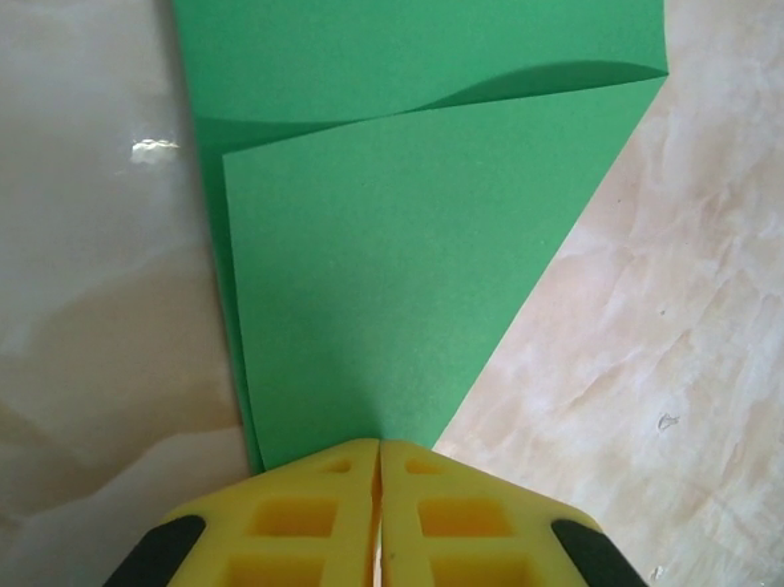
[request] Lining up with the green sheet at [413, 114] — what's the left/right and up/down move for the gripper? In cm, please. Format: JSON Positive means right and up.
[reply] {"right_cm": 1, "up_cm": 6}
